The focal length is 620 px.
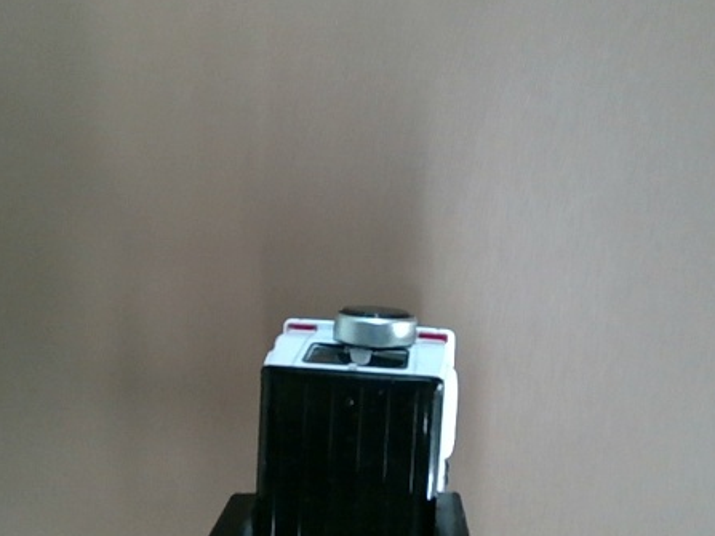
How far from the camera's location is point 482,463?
21.3cm

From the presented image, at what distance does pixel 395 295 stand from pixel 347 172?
45 millimetres

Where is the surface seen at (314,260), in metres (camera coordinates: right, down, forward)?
(-0.015, -0.003, 0.217)

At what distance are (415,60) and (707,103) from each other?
0.098 meters

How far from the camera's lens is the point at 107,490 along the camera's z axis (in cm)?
22.8

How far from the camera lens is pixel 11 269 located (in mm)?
229

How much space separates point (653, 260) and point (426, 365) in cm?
10.9

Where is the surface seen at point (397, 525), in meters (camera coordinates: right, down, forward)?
(0.009, 0.056, 0.133)

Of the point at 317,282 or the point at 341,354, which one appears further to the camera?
the point at 317,282

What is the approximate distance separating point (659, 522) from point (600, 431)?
39mm

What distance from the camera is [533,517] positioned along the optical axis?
212 mm

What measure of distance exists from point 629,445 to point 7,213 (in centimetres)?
23.5

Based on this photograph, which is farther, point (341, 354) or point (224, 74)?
point (224, 74)

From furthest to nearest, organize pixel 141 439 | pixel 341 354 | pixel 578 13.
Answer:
pixel 141 439 → pixel 578 13 → pixel 341 354

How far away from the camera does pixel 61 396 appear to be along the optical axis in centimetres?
22.9

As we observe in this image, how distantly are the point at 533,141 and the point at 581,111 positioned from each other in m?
0.019

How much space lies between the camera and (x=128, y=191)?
0.223 metres

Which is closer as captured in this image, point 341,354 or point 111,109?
point 341,354

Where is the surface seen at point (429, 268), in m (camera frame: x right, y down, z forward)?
(0.025, 0.000, 0.213)

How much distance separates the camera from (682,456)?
0.206m

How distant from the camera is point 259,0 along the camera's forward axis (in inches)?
8.48

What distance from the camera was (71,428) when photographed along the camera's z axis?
22.9cm

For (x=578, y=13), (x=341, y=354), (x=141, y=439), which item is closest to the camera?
(x=341, y=354)
